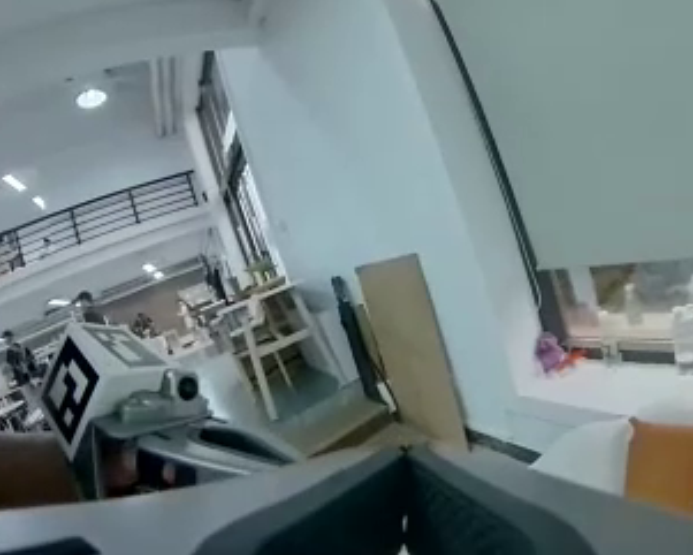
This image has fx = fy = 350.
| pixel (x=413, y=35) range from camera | 113 cm |
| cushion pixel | (x=671, y=461) |
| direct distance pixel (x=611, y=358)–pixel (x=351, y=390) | 162 cm |
